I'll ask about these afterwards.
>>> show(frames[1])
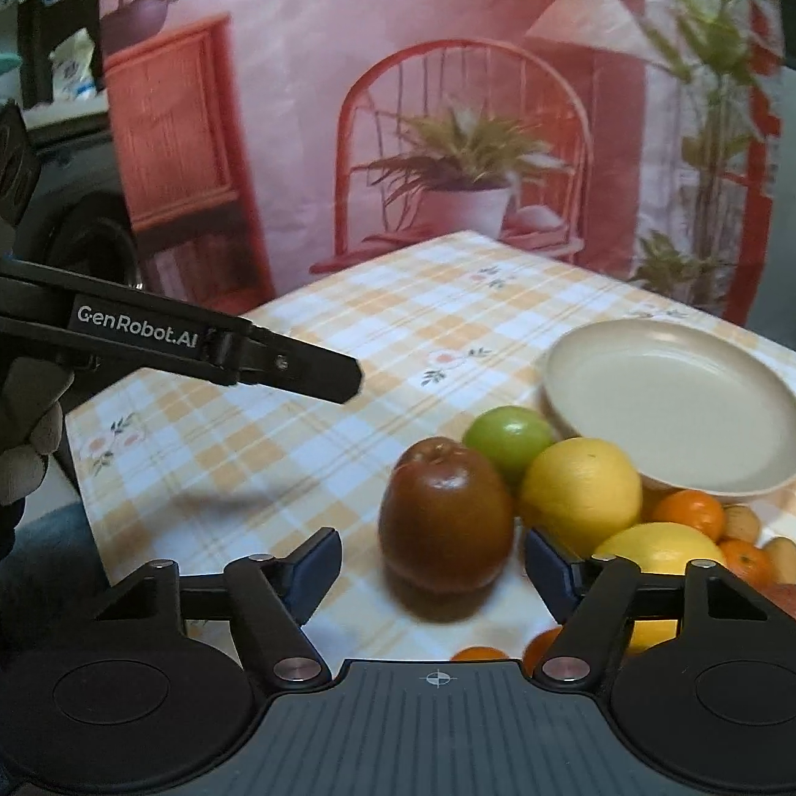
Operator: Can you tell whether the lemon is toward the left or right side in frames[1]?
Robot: right
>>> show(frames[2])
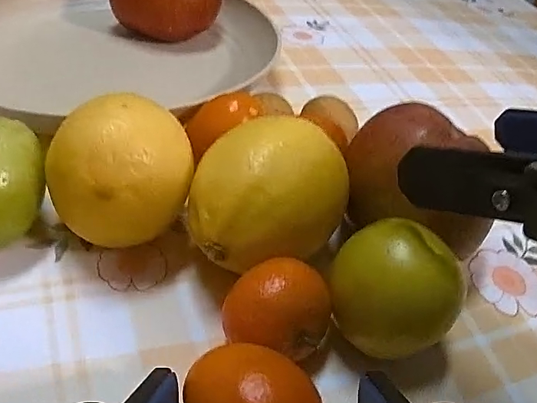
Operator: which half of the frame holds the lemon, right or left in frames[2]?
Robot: left
